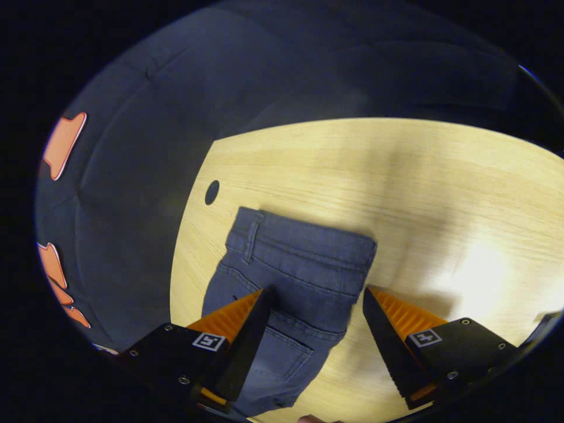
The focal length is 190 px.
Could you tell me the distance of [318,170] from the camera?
213mm

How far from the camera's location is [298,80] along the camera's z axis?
41.6 cm

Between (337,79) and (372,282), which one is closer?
(372,282)

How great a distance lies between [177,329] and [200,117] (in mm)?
504

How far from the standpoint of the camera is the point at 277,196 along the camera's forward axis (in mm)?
242

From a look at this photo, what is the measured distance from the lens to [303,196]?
0.214m

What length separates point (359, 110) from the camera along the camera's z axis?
55.7 centimetres

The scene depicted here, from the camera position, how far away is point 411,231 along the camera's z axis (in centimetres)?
12.9

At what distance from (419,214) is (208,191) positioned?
1.243ft

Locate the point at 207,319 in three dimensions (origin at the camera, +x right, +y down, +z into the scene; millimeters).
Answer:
(-50, 75, 94)

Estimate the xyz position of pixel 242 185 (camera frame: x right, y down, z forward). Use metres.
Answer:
(-0.066, -0.048, 0.303)

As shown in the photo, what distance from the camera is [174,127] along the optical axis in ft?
1.184

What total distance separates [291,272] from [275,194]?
11.9 cm

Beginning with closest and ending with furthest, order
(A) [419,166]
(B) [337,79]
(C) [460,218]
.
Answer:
(C) [460,218]
(A) [419,166]
(B) [337,79]

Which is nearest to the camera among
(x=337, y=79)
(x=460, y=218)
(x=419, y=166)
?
(x=460, y=218)

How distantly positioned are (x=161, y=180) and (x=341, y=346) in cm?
49.0

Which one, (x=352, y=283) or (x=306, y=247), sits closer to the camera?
(x=352, y=283)

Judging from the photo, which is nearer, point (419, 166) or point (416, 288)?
point (416, 288)

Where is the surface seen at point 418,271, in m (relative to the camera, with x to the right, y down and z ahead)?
(0.107, 0.055, 0.115)

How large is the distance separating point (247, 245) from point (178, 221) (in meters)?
0.331

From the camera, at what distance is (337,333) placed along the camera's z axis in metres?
0.126

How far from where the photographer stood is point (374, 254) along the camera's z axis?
0.137 m

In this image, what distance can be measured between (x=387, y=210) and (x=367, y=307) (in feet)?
0.317
